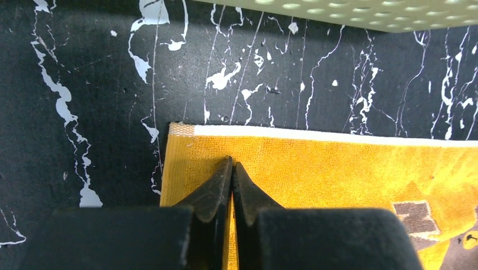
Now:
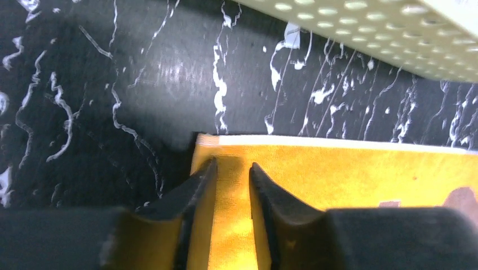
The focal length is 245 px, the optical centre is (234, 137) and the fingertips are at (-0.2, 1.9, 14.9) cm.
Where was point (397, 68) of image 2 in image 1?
[338, 26]
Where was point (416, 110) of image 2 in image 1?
[382, 75]
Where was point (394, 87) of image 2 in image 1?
[340, 50]
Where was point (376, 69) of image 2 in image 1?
[305, 31]
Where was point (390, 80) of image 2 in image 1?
[331, 41]
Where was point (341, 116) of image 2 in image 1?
[263, 99]
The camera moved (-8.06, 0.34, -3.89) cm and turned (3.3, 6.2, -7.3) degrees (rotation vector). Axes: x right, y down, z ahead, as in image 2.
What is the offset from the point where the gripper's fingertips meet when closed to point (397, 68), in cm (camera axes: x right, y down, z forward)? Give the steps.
In image 1: (338, 26)
Lens distortion: small
With the camera's turn undone = (338, 26) rotated by (-3.3, -6.2, 7.3) degrees = (318, 58)
Parallax in x = 318 − 397 = -79 px
Pixels from centre = 318 − 234 = 84 px
Depth = (focal length × move right − pixels from centre × move ahead) / parallax = (245 × (-8.06) − 84 × (-3.89)) / (-79) = (-1974.7 − (-326.76)) / (-79) = -1647.94 / (-79) = 20.9 cm
Right of the camera ≈ 14.1 cm
Down from the camera ≈ -5.9 cm
Offset = (right, down, depth) − fingertips = (14.1, -5.9, 20.9) − (-0.2, 1.9, 14.9) = (14.3, -7.8, 6.0) cm
Is that point where the fingertips would close? no
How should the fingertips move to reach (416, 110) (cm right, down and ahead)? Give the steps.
In image 1: (382, 75)
Lens distortion: small
With the camera's turn undone = (382, 75) rotated by (-3.3, -6.2, 7.3) degrees = (352, 109)
Parallax in x = 352 − 416 = -64 px
Pixels from centre = 352 − 234 = 118 px
Depth = (focal length × move right − pixels from centre × move ahead) / parallax = (245 × (-8.06) − 118 × (-3.89)) / (-64) = (-1974.7 − (-459.02)) / (-64) = -1515.68 / (-64) = 23.7 cm
Right of the camera ≈ 17.9 cm
Down from the camera ≈ -2.6 cm
Offset = (right, down, depth) − fingertips = (17.9, -2.6, 23.7) − (-0.2, 1.9, 14.9) = (18.1, -4.5, 8.8) cm
Is that point where the fingertips would close? no
